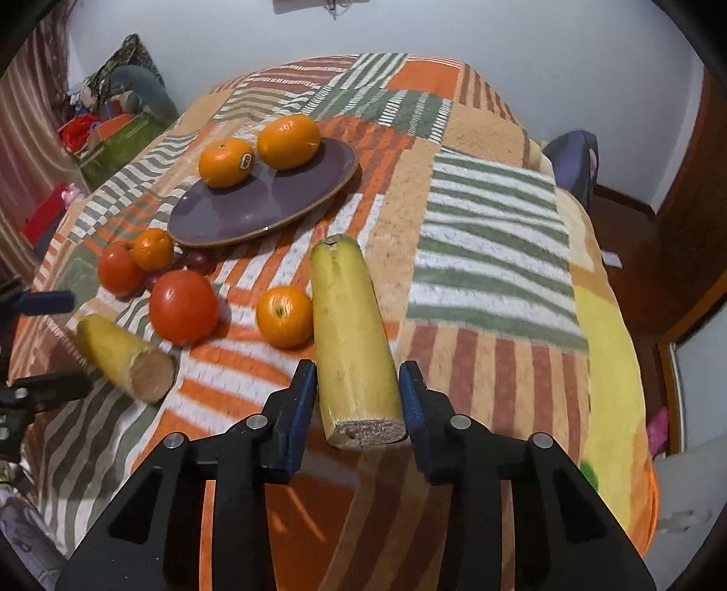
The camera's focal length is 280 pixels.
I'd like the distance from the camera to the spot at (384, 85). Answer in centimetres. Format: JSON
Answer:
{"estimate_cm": 36.6}
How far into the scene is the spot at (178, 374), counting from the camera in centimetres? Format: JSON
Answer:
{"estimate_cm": 14.1}
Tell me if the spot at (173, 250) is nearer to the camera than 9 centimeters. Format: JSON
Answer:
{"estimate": false}
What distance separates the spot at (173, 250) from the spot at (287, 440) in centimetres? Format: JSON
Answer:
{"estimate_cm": 19.9}
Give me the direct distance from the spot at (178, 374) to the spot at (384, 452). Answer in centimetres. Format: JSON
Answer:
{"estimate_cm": 12.5}
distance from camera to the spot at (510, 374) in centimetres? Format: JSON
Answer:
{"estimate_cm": 12.8}
